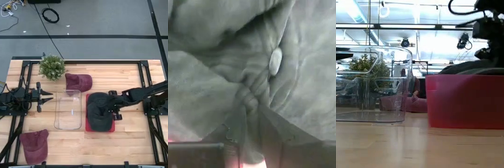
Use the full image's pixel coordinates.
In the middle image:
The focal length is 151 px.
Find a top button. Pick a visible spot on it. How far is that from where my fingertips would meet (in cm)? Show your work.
Where the fingertips would meet: at (253, 110), depth ≈ 10.9 cm
Top button: at (275, 60), depth ≈ 11.1 cm
Ahead = object depth − fingertip depth = 11.1 − 10.9 = 0.2 cm
Right of the fingertips ≈ 1.6 cm
Down from the fingertips ≈ -3.6 cm
Straight-line distance = √(ahead² + right² + down²) = √(0.2² + 1.6² + (-3.6)²) = 3.9 cm
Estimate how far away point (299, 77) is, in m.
0.116
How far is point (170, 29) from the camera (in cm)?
10.3
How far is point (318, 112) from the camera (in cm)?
11.9
